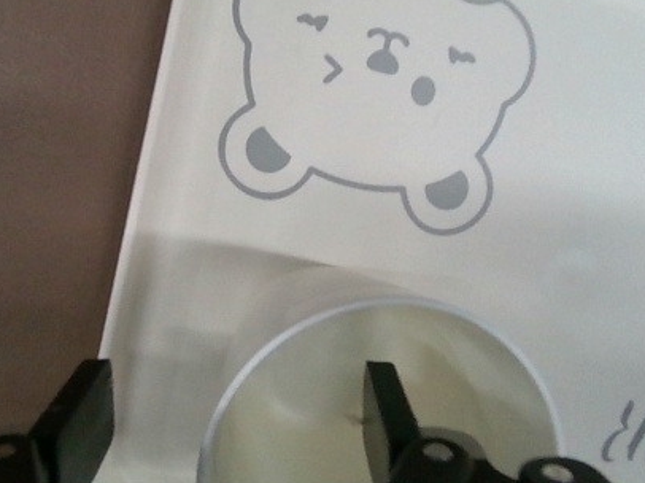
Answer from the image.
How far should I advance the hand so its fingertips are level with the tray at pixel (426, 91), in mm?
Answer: 50 mm
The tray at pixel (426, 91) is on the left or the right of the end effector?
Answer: right
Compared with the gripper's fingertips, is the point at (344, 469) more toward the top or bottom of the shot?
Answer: bottom
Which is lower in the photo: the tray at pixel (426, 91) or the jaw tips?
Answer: the jaw tips
